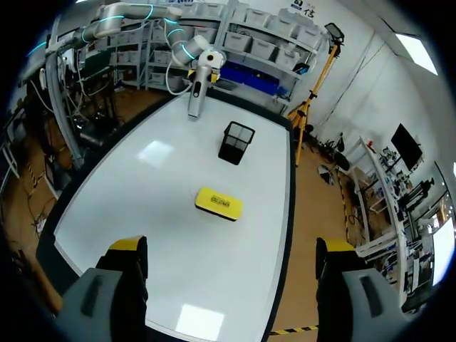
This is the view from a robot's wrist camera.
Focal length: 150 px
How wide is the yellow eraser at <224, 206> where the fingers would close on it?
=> I'd say 5.0 centimeters.
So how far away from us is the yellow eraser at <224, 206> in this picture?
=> Around 34.3 centimeters.
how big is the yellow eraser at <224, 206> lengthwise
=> Roughly 11.0 centimeters.
